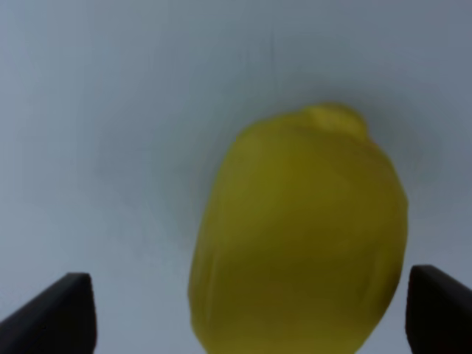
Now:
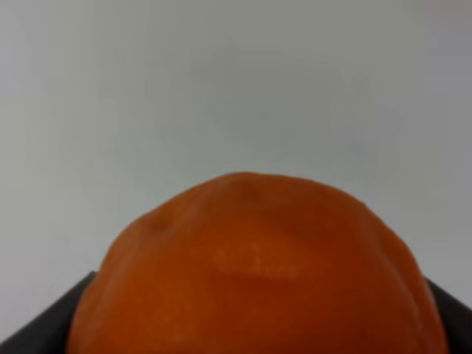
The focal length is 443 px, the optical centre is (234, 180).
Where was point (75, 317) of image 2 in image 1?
on the gripper
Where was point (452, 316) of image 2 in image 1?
on the gripper
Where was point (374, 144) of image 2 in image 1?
out of view
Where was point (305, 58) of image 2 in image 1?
out of view
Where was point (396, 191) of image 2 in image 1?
out of view
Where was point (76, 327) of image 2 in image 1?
on the gripper
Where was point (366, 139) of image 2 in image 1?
out of view
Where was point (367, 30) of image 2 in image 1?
out of view
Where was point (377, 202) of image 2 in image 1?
out of view
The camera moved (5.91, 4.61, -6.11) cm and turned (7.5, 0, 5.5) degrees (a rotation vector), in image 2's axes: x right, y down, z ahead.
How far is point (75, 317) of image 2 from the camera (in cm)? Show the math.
Match in image 1: it moves with the camera, so can't triangulate
Depth by eye ≈ 9.8 cm
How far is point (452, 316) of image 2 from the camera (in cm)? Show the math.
Match in image 1: it moves with the camera, so can't triangulate
Depth by eye ≈ 9.6 cm
